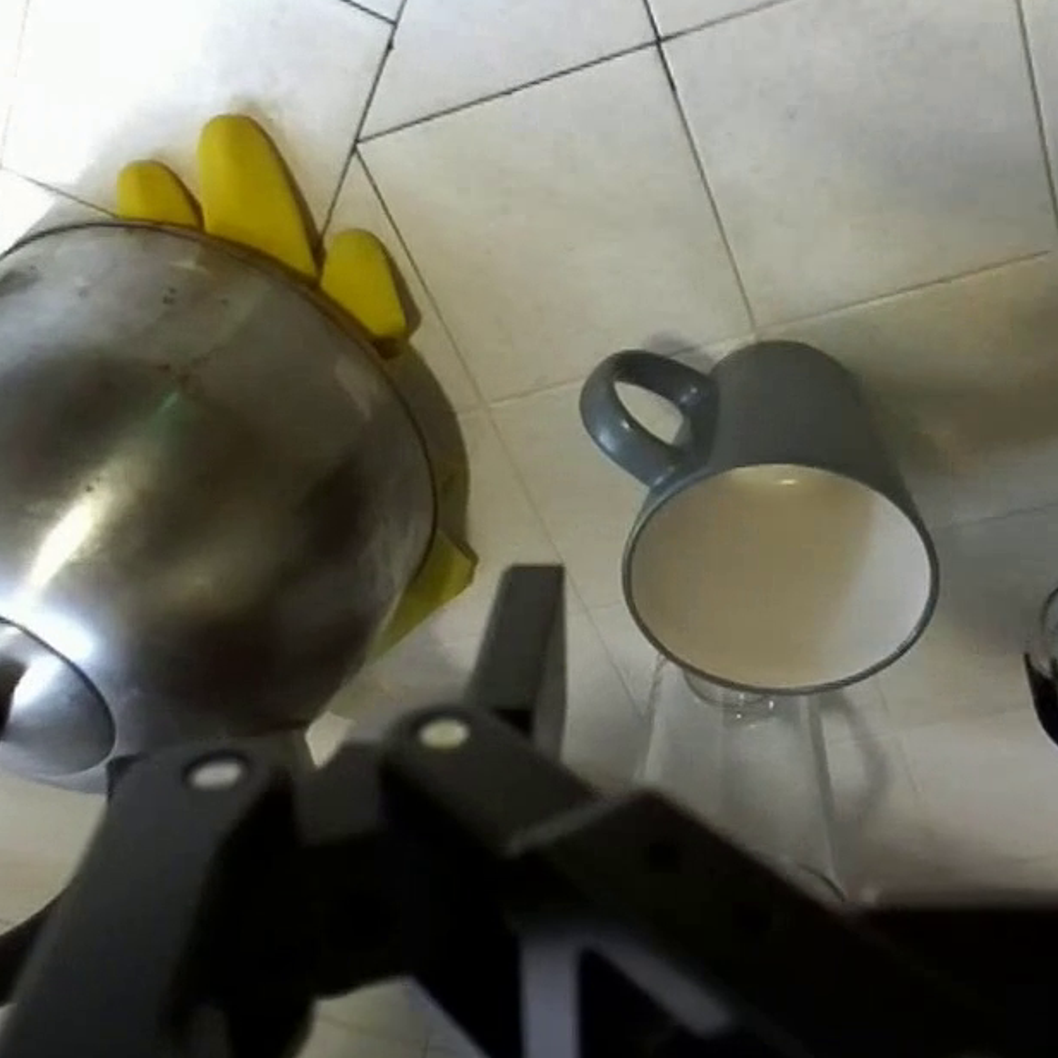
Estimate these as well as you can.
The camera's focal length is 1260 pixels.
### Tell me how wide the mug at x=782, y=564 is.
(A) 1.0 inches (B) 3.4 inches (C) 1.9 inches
B

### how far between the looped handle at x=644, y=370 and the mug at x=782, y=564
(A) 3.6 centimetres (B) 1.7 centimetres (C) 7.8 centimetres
C

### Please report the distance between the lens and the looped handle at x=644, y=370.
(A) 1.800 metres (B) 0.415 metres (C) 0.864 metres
B

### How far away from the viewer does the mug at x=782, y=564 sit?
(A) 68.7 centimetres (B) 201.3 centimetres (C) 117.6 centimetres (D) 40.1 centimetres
D

